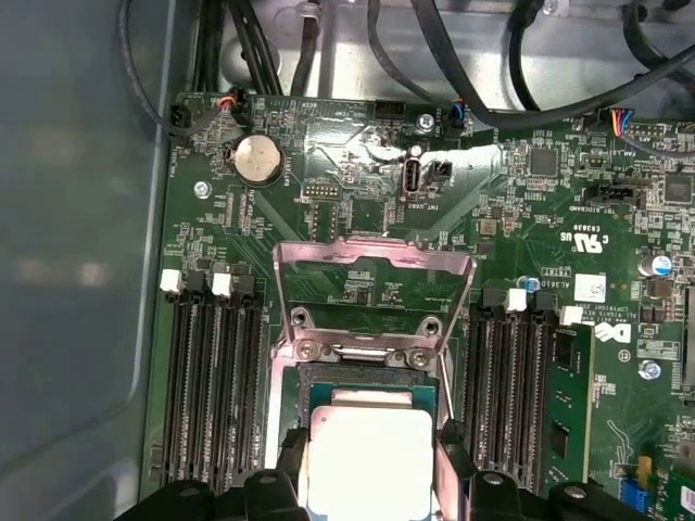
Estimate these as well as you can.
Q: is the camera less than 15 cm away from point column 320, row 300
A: No.
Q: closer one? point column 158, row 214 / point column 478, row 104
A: Point column 478, row 104.
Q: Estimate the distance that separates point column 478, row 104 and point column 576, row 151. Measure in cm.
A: Approximately 5.7 cm.
